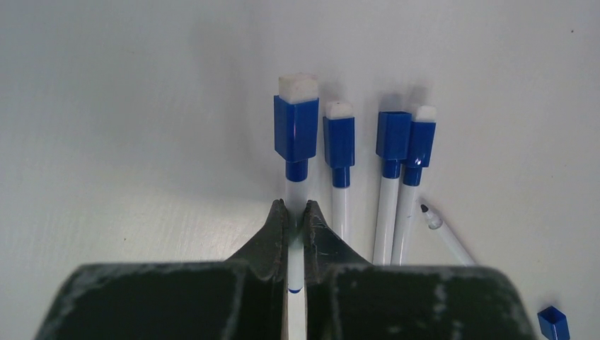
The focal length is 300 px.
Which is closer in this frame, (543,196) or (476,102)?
(476,102)

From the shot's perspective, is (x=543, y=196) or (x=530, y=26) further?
(x=543, y=196)

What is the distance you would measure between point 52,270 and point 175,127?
0.300 ft

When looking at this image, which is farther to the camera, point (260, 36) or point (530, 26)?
point (530, 26)

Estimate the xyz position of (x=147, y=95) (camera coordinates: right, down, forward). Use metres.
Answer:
(-0.067, -0.033, 0.131)

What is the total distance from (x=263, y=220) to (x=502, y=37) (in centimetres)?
15.6

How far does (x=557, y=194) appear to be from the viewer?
0.631 ft

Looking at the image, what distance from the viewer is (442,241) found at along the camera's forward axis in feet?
0.600

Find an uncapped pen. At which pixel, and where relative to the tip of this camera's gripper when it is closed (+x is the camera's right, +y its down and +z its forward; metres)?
(447, 237), offset (0.088, 0.022, 0.029)

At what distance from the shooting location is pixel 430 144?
153mm

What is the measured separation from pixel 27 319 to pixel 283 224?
0.472 feet

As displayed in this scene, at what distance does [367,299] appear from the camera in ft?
0.106

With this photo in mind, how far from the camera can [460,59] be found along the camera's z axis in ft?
0.506

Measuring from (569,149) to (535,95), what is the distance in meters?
0.046

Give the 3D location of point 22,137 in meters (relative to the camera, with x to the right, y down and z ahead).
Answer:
(-0.117, -0.014, 0.126)

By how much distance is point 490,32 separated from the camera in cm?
15.3

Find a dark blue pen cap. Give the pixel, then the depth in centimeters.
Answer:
(296, 133), 10.8 centimeters

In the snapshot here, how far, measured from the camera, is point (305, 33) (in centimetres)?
13.6

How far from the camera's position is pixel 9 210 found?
0.133m
